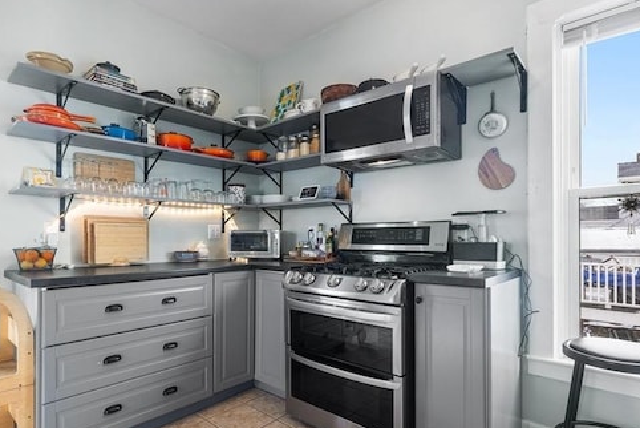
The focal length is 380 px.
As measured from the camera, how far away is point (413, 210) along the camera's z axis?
2605 millimetres

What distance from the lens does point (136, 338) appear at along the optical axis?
6.48ft

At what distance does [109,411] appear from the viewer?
1851mm

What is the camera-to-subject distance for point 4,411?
177 cm

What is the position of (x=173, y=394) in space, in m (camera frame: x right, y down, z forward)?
(-0.89, 1.09, 2.14)

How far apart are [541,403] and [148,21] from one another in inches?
142

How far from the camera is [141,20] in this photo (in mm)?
2802

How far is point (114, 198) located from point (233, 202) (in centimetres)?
88

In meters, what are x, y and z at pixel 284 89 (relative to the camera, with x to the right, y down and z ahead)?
(-0.33, -1.08, 3.38)

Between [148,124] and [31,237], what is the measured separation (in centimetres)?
102

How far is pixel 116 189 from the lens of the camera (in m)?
2.30

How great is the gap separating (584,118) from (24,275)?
10.0 feet

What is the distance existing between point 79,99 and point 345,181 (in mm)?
1906

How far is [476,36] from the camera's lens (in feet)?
8.03

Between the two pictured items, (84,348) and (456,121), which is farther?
(456,121)

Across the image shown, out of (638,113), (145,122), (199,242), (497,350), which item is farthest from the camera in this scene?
(199,242)

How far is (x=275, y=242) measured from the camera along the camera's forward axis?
2897mm

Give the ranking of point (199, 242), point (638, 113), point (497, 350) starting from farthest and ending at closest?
point (199, 242) > point (638, 113) > point (497, 350)

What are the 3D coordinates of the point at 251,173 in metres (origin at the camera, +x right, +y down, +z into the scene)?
(-0.65, -0.37, 3.50)

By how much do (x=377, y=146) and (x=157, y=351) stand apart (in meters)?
1.78

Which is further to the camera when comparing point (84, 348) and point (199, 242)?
point (199, 242)

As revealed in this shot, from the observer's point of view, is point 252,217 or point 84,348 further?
point 252,217

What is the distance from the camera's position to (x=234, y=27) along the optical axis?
3.11 metres
